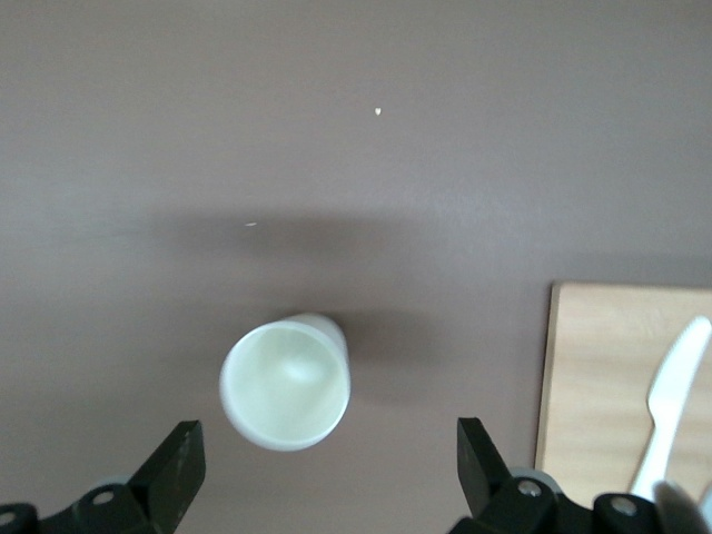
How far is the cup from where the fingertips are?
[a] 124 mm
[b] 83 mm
[a] 124 mm

